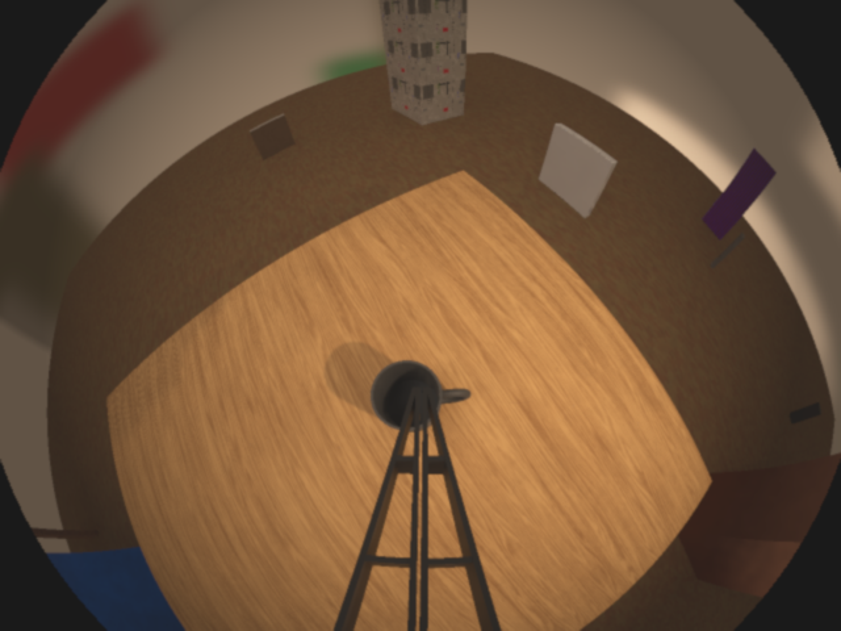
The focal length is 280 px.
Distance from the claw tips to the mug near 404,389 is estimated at 0.293 m.
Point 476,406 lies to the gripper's right.
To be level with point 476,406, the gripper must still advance 0.171 m.
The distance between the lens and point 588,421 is 0.344 m.
